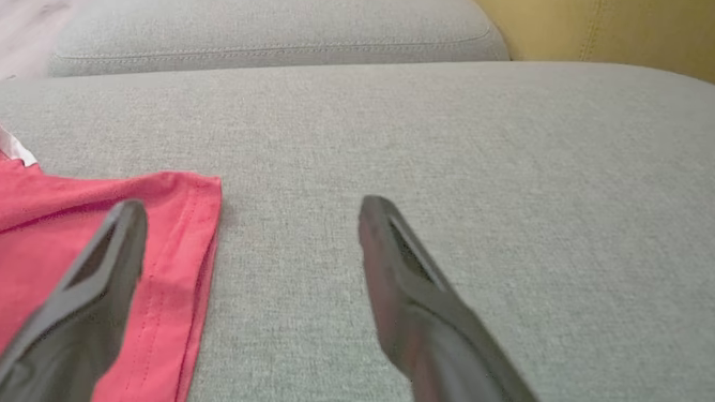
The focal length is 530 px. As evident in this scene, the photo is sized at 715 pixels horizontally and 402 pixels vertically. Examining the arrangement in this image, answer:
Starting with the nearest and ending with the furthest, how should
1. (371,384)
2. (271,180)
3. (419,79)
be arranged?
(371,384), (271,180), (419,79)

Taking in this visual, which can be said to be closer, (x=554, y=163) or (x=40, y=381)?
(x=40, y=381)

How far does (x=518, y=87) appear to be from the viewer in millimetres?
405

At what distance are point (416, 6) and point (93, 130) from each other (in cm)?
44.9

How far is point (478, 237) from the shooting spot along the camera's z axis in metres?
0.254

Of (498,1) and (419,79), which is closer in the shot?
(419,79)

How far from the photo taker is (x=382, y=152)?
0.305 meters

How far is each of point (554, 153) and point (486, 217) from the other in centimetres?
8.0

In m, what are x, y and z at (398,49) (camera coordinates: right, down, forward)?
(0.044, -0.165, 0.590)

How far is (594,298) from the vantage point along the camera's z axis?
0.233m

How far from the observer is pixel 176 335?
0.190 m

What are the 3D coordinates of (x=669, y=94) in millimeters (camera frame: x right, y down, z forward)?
(218, -76, 419)

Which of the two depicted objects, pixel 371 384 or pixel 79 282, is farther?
pixel 371 384

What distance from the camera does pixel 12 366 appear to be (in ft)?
0.205

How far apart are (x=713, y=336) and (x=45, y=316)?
0.236 meters

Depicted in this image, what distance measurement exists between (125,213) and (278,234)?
147 millimetres

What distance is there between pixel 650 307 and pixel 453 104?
7.00 inches

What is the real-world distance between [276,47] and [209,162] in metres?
0.326

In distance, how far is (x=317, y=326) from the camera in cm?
20.5

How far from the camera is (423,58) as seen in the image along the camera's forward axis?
0.601 m

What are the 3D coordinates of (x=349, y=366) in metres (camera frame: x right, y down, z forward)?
(-0.003, 0.058, 0.194)

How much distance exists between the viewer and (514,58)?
2.237ft

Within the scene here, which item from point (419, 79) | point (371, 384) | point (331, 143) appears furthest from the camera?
point (419, 79)
